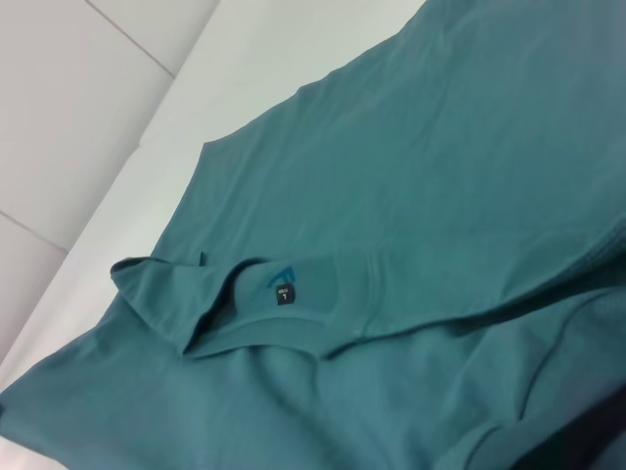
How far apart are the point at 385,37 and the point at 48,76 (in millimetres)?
707

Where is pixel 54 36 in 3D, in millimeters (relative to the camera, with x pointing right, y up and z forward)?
(-451, 344, 1020)

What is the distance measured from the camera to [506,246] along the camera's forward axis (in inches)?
11.34

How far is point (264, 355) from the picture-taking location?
376 mm

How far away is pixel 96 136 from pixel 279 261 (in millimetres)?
744

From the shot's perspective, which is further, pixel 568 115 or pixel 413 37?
pixel 413 37

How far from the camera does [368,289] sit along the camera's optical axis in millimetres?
340

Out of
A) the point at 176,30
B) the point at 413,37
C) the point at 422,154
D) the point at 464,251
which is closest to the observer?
the point at 464,251

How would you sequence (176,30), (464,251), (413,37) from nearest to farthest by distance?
(464,251)
(413,37)
(176,30)

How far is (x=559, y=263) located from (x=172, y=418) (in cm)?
27.8

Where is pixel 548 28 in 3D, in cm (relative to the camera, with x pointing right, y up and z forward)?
(13.9, 12.7, 36.2)

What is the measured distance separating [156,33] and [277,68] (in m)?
0.53

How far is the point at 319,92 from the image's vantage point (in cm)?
56.7

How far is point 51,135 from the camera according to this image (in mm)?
1002

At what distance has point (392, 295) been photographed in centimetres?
32.4

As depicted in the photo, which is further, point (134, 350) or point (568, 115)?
point (134, 350)

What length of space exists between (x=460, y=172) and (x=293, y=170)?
0.625ft

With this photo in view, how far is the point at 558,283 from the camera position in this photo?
0.855ft

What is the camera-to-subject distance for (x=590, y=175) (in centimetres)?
28.4

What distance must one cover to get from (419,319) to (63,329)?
588 millimetres

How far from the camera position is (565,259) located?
26.1 centimetres

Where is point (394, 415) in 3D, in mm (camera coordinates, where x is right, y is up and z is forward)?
(35, -81, 273)

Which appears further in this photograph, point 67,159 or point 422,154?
point 67,159
